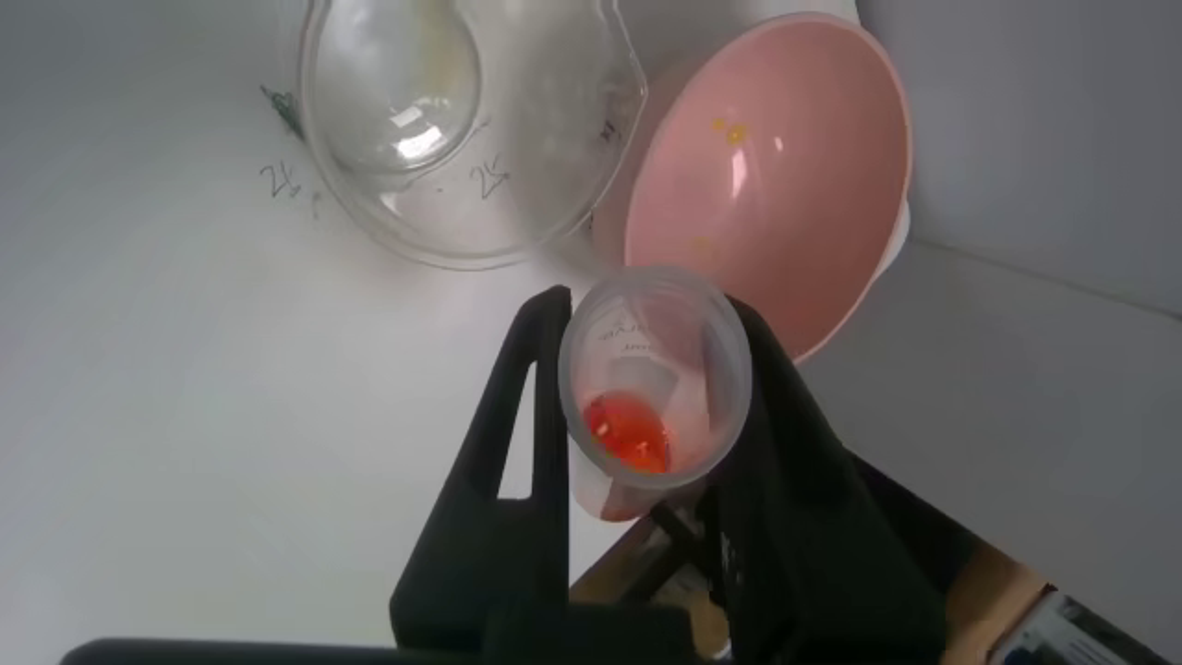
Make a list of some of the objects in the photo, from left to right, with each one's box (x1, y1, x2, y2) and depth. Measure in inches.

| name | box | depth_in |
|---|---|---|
| clear glass bowl | [299, 0, 646, 270] | 9.4 |
| pink bowl | [622, 13, 911, 360] | 11.8 |

